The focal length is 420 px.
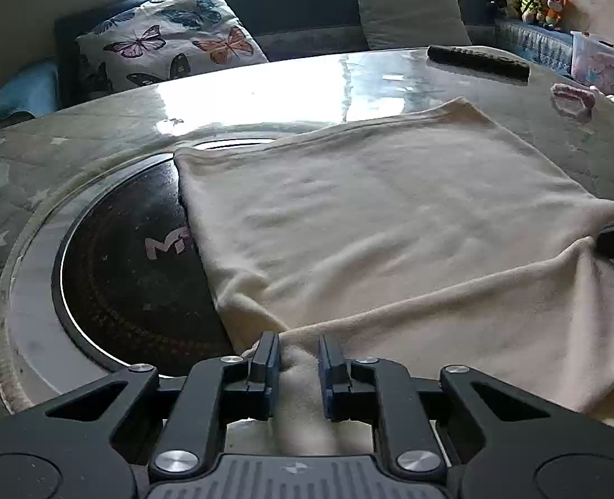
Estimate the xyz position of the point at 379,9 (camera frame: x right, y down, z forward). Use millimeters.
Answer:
(350, -1133, 1728)

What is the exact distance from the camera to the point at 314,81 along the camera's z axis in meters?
0.482

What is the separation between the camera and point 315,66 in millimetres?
534

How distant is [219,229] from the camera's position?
0.827 ft

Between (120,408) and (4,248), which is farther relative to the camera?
(4,248)

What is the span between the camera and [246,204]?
0.912 feet

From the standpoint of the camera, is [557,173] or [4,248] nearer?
[4,248]

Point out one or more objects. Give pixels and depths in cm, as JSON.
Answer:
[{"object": "dark hotplate", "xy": [128, 274], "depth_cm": 23.3}]

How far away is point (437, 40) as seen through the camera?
1814 millimetres

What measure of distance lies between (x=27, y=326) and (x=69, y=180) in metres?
0.159

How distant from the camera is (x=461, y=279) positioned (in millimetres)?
215

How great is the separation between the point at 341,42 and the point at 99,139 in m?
1.725

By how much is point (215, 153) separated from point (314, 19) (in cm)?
172.9

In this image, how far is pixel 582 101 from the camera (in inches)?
17.96

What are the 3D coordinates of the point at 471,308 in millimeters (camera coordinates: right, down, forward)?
(81, 29, 193)

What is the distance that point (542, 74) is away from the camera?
0.567 metres

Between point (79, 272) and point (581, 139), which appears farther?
point (581, 139)

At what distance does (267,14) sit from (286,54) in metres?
0.209
